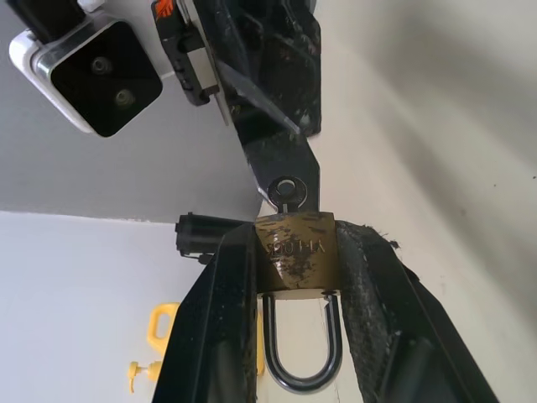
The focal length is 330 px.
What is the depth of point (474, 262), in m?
0.172
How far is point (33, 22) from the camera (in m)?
0.119
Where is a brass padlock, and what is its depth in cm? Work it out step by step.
Pixel: (299, 269)
Endpoints: (265, 256), (337, 254)
Size in pixels = sqrt((337 - 265)^2 + (256 - 254)^2) = 72 px
Physical size: about 2.0 cm
Depth = focal length * physical size / size in pixels = 330 * 2.0 / 72 = 9.2 cm
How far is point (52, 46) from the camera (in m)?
0.124
